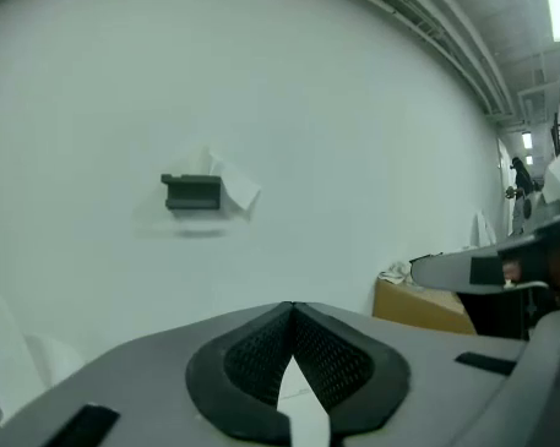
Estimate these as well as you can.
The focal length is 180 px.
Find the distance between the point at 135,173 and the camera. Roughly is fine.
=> About 50 cm.
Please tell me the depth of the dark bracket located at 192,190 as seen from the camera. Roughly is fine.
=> About 57 cm.
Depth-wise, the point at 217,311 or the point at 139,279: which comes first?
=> The point at 139,279.
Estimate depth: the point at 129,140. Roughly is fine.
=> About 48 cm.
